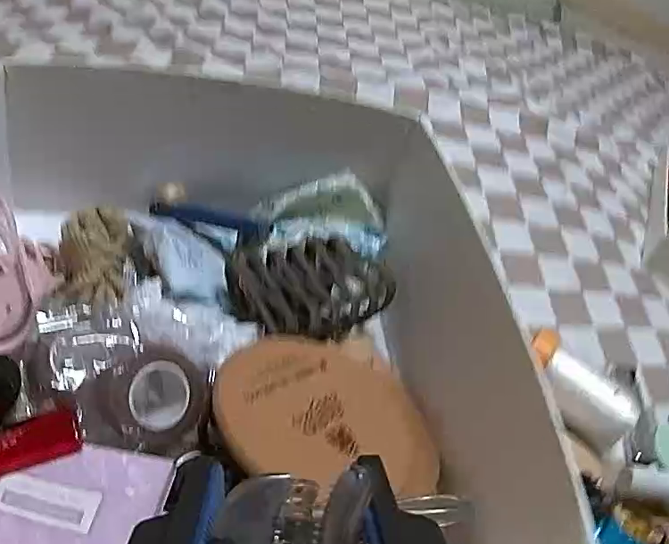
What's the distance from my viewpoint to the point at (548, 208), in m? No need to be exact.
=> Approximately 0.51 m.
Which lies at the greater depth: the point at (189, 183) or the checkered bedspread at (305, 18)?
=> The checkered bedspread at (305, 18) lies farther out.
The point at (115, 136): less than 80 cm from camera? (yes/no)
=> yes
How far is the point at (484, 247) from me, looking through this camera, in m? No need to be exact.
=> Its depth is about 0.26 m.
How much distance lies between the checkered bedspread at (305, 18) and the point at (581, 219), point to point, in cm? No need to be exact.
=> Roughly 44 cm in a straight line.
